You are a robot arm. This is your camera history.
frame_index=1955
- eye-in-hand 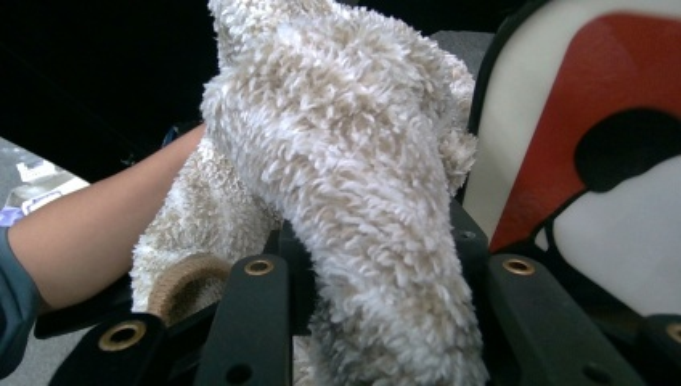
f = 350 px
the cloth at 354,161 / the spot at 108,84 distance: 130 centimeters
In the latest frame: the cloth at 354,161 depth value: 8 centimeters
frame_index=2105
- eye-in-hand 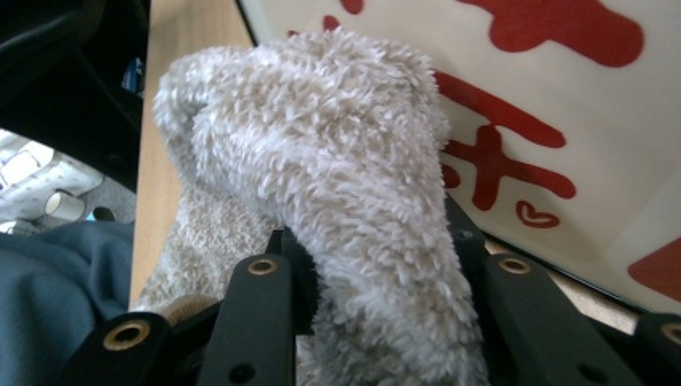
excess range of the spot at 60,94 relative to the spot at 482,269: 20 centimeters
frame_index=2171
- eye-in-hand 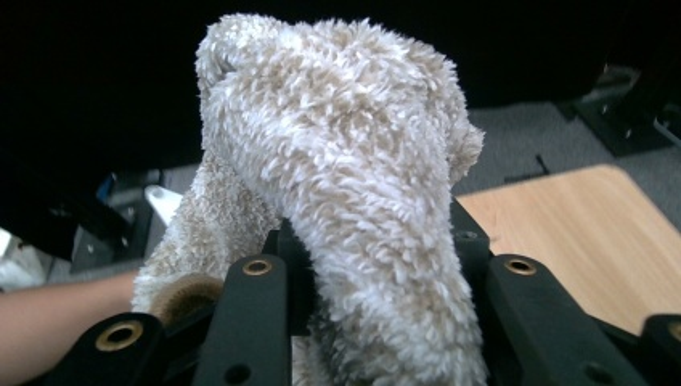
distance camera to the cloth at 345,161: 8 centimeters
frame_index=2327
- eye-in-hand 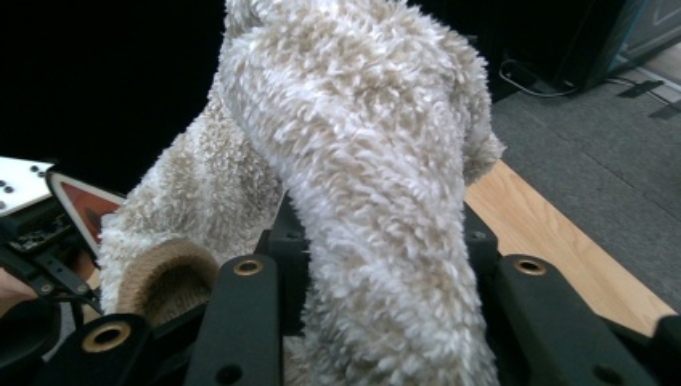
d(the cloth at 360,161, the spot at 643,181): 142 centimeters
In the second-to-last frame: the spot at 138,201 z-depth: 144 centimeters
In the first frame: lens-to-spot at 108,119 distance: 110 centimeters
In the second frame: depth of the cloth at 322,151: 8 centimeters
